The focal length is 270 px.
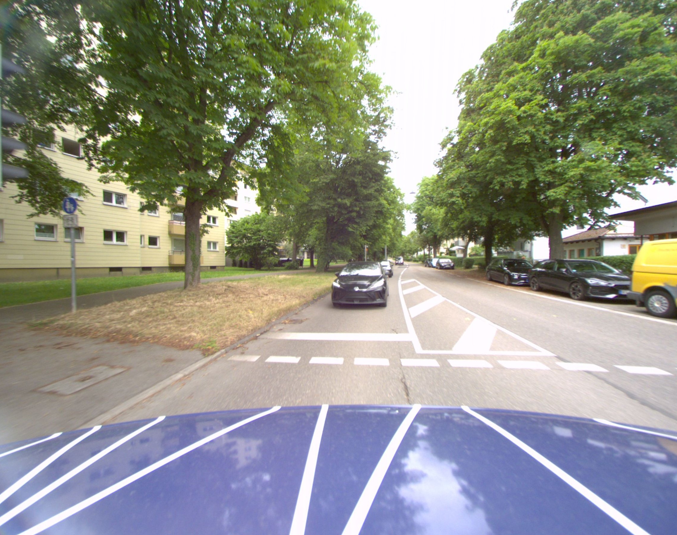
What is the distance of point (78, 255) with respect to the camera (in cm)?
1616

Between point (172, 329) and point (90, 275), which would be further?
point (90, 275)

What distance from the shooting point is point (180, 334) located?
5.48 meters

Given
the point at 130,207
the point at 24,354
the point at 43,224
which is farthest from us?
the point at 130,207

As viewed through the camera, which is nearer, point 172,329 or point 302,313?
point 172,329

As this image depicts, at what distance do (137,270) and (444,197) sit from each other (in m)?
21.5

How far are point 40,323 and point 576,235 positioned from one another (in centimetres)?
3683

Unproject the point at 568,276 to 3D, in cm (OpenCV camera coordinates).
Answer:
(847, 36, 1048)

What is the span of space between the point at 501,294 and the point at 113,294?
16589 millimetres

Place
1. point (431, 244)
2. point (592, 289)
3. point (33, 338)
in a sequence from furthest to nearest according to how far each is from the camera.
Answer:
point (431, 244), point (592, 289), point (33, 338)

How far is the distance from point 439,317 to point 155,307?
8246 mm

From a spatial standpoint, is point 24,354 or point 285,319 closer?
point 24,354

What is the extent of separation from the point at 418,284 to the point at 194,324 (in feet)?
43.7

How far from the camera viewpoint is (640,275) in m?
7.56

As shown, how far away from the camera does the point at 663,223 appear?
51.2ft

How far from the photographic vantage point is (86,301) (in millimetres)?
9359

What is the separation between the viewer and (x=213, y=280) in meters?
17.6

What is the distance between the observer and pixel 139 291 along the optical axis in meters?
11.9

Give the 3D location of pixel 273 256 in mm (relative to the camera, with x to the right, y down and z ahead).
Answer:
(-8108, -1358, 33244)

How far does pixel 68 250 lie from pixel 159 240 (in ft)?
22.5

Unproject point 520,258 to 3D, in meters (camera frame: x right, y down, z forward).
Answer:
(21.34, -0.99, 33.20)

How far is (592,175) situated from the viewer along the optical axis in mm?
12468

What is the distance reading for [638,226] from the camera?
17009 mm
